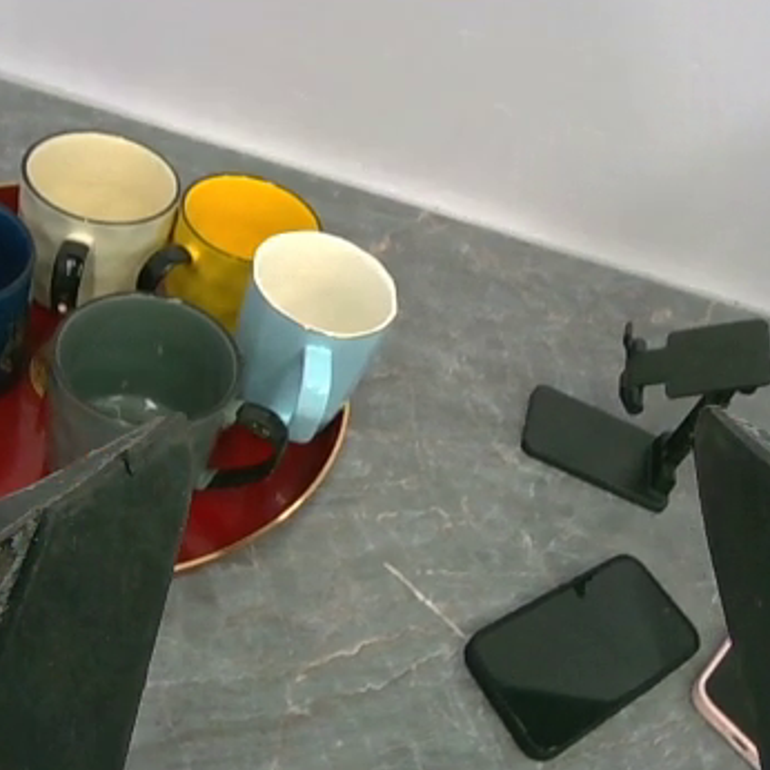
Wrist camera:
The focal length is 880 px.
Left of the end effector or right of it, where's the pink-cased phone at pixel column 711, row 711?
Right
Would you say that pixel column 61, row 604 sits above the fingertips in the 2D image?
No
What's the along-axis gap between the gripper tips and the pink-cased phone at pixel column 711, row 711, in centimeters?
6.9 cm
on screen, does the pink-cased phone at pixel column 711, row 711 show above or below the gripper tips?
Below
